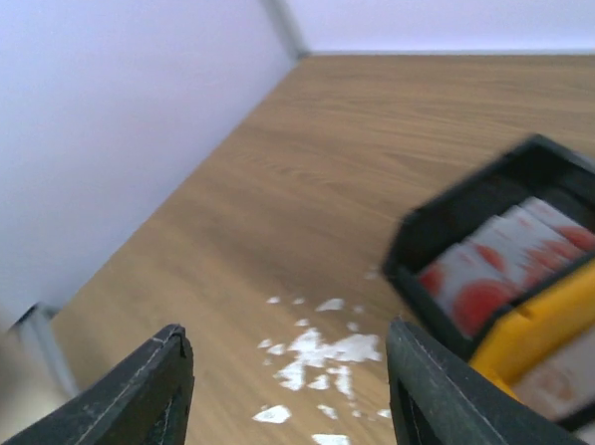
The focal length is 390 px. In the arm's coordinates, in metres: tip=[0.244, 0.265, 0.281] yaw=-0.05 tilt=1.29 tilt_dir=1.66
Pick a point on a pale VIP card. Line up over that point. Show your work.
Pale VIP card: at (568, 379)
Going straight down, the gripper lands: below the picture
Gap right in the picture ≈ 0.097 m
Gap up in the picture ≈ 0.066 m
Picture right, in the arm's axes = (cos(yaw), sin(yaw)) = (cos(-0.05), sin(-0.05)) = (0.999, -0.050)
Picture up, in the arm's axes = (-sin(yaw), cos(yaw)) = (0.050, 0.999)
Move = gap right × picture right + gap up × picture up = 0.097 × (0.999, -0.050) + 0.066 × (0.050, 0.999) = (0.100, 0.061) m
New position = tip + move = (0.244, 0.265) + (0.100, 0.061) = (0.344, 0.326) m
Distance to move = √(0.100² + 0.061²) = 0.117 m
Already lined up (within 0.02 m)? 0.117 ≥ 0.02, so no
